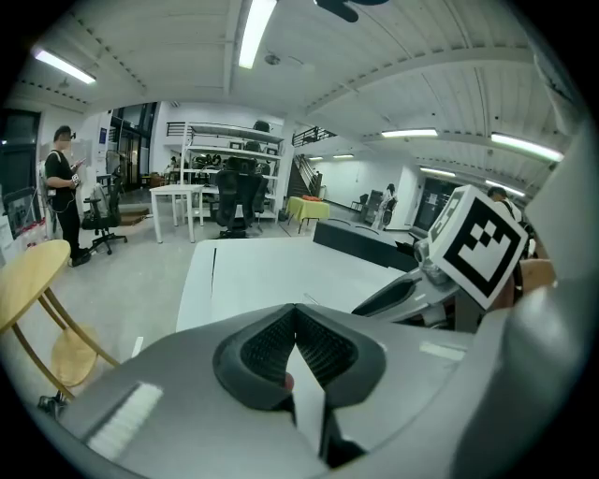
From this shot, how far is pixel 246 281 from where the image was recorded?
24.2 centimetres

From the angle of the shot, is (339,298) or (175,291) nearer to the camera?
(339,298)

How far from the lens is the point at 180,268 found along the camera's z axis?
128.8 centimetres

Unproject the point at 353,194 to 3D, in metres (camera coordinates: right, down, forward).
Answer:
(2.300, -1.724, 5.309)

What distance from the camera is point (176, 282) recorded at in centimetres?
110.8

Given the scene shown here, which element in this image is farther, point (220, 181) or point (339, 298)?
point (220, 181)

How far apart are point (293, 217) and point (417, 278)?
358.9 centimetres

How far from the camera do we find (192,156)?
234.7cm

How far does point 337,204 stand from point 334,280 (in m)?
6.133

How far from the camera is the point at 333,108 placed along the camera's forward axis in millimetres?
2511

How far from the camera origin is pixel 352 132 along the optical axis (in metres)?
3.473

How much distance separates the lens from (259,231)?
8.463ft

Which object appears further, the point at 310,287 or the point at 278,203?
the point at 278,203

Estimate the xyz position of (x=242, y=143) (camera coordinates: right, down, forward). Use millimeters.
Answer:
(-1042, -1843, 2393)

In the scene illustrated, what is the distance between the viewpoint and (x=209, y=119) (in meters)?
5.151

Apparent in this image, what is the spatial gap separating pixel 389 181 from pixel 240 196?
4.839 m

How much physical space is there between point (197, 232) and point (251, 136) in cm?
216.7
